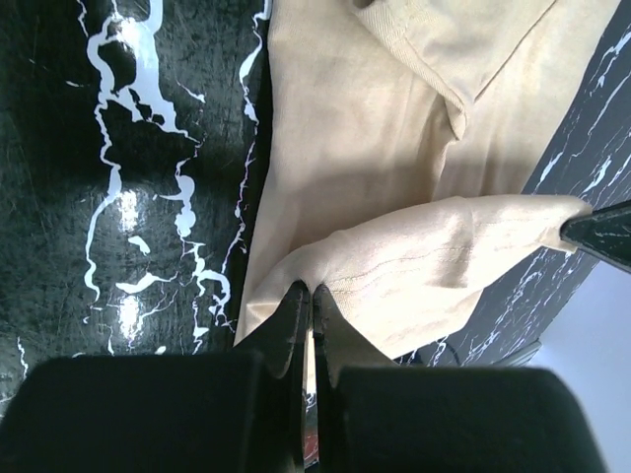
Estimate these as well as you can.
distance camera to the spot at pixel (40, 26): 10.0 cm
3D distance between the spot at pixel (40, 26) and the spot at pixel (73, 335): 11.8 cm
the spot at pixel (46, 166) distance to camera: 12.0 cm
